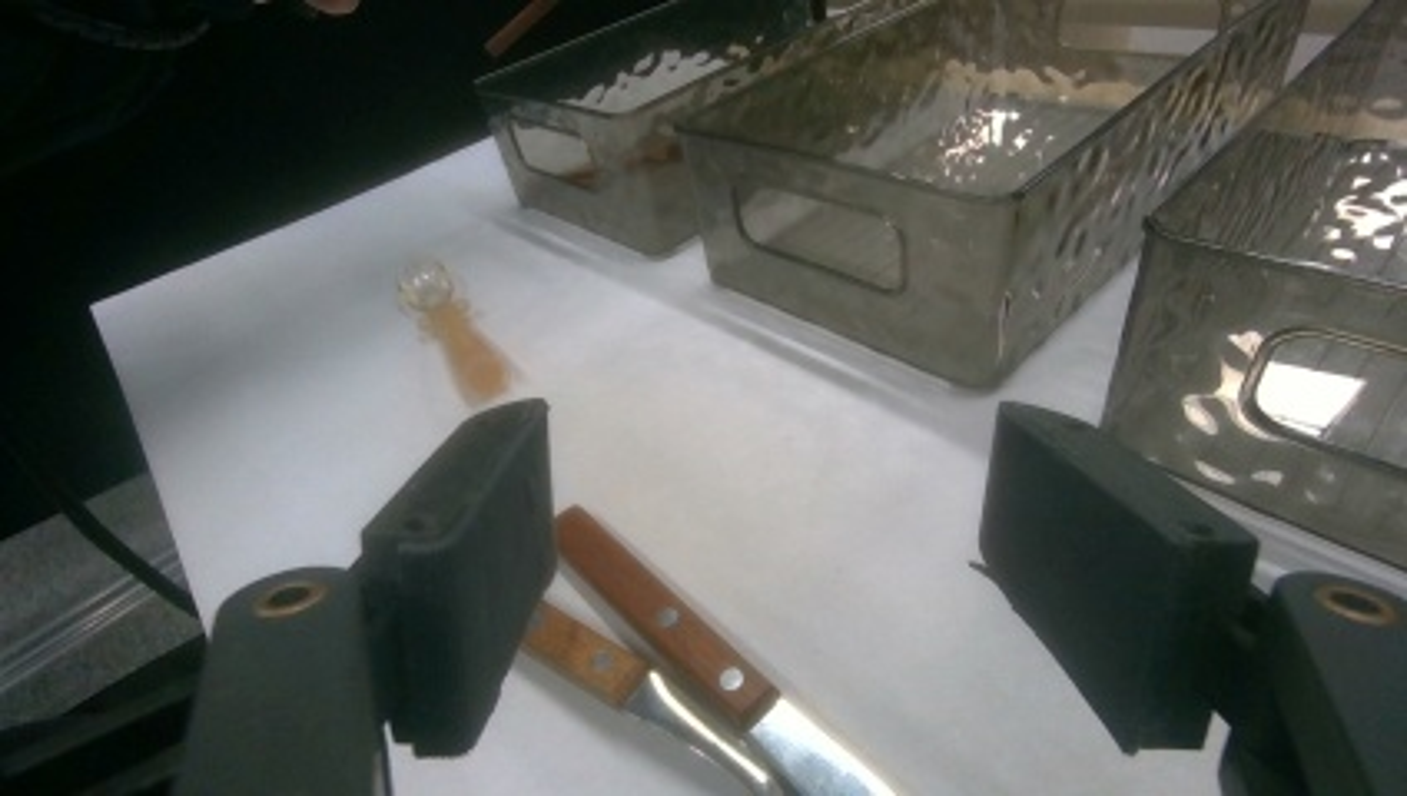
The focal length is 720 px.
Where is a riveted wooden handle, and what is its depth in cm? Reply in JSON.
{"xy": [731, 684], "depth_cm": 17.5}
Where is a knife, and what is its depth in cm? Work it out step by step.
Location: (768, 711)
Opposite edges: (694, 686), (730, 647)
Span in the image = √((730 - 694)² + (686 - 647)²) = 53 px
Real span ≈ 1.3 cm
Depth = focal length × real span / span in the image = 720 × 1.3 / 53 = 17.7 cm
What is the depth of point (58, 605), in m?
1.21
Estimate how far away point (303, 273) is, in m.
0.44
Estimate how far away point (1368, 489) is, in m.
0.17
